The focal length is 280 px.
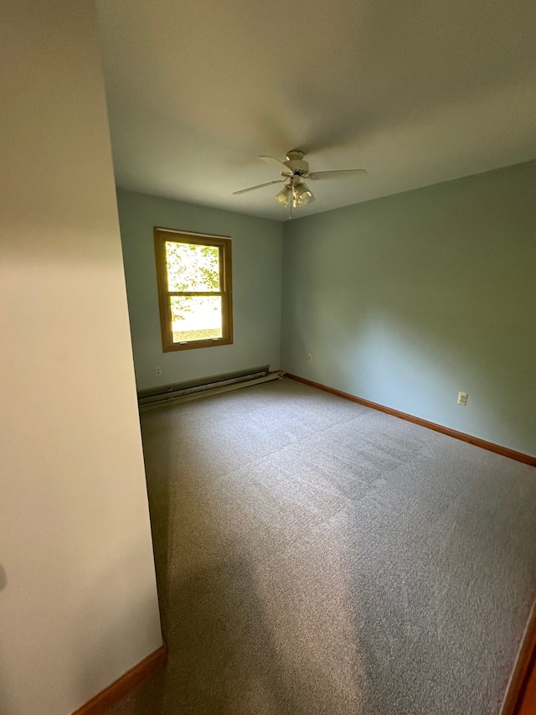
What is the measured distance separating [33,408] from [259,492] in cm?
166

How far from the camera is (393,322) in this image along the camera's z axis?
3131mm

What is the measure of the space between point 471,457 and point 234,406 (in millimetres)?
2437

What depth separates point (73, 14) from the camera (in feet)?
1.98

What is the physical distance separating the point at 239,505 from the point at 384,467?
4.03 ft

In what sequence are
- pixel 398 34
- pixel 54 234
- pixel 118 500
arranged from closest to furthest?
pixel 54 234 < pixel 118 500 < pixel 398 34

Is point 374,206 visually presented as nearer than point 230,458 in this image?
No

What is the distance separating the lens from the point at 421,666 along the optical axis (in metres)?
1.11

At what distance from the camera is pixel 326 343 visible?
389cm

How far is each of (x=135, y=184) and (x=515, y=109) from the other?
9.68ft

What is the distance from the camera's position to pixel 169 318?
3.51 metres

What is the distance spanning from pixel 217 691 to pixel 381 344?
3026mm

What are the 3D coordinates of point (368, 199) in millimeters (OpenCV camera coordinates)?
(1119, -1745, 3125)

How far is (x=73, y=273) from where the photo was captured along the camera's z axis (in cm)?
68

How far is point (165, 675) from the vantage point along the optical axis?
1079 millimetres

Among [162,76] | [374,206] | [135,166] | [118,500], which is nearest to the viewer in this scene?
[118,500]

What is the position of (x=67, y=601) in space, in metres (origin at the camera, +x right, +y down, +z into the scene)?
(-0.61, 0.74, 0.85)

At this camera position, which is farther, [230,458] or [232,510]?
[230,458]

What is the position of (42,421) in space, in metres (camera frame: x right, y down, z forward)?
(-0.57, 0.16, 0.71)

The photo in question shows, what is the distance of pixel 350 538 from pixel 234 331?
9.64 ft

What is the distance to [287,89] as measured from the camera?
1.40 metres

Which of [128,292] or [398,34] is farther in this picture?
[128,292]

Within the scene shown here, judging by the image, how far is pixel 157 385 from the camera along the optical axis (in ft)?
11.6
